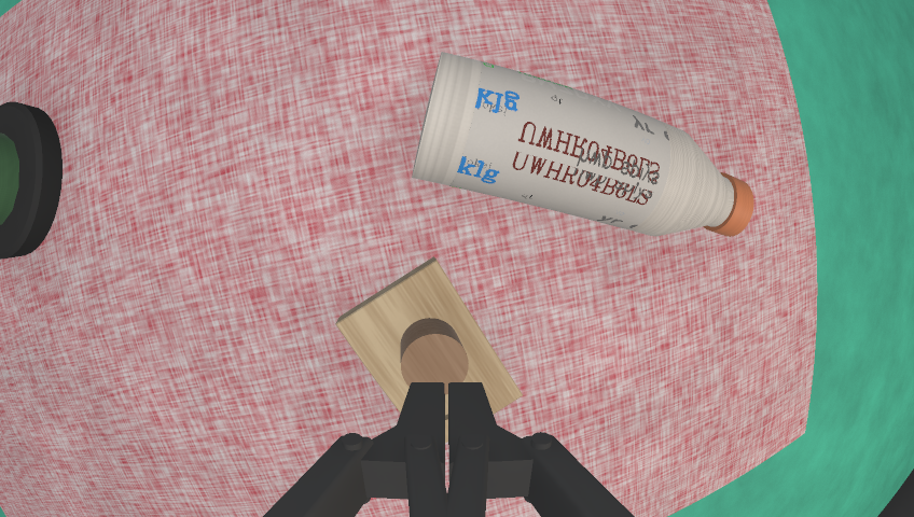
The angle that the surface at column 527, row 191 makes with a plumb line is 28°.
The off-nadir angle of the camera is 10°.
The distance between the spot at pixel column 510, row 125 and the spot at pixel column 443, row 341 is 3.2 inches.
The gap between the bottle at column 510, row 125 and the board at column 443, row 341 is 1.2 inches.
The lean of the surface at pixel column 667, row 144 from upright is 68°.
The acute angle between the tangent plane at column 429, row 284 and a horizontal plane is 0°.
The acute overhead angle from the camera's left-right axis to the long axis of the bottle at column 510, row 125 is 12°.
